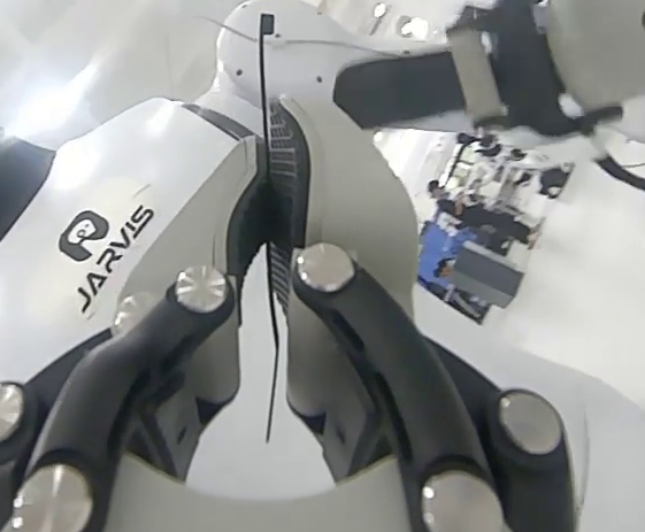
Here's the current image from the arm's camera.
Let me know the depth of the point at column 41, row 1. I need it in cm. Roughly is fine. 348 centimeters
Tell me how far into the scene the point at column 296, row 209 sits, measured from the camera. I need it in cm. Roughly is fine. 10 centimeters
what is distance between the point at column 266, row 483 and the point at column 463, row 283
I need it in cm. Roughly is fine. 349 centimeters
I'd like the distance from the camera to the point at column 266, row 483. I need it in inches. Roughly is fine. 14 inches
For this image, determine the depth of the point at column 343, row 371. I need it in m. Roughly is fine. 0.09 meters
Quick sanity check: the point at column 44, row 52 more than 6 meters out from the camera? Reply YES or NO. NO
